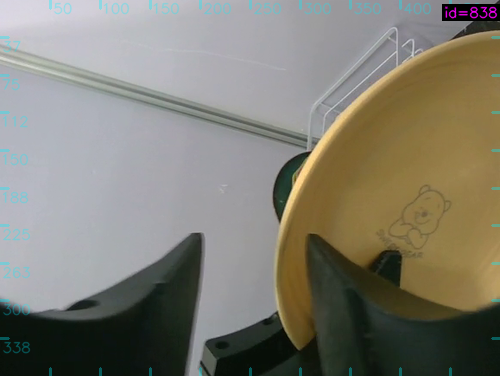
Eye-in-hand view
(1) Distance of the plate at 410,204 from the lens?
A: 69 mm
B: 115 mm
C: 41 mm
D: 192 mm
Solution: D
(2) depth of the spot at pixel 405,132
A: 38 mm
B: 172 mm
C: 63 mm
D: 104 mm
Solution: B
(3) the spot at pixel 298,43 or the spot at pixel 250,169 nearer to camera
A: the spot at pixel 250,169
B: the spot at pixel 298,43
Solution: B
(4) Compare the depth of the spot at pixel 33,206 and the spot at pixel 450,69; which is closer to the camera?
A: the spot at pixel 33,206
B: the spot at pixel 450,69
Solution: B
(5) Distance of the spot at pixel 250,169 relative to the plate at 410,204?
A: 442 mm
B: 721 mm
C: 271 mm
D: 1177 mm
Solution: B
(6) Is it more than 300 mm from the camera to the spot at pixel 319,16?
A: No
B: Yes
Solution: B
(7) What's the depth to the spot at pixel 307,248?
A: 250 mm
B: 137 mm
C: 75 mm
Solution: B
